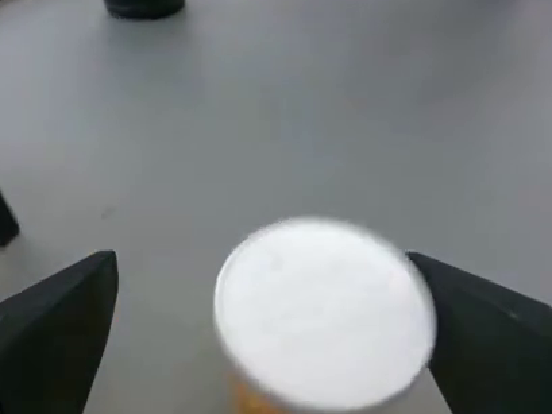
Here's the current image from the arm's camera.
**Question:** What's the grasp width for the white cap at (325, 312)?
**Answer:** About 4.3 cm

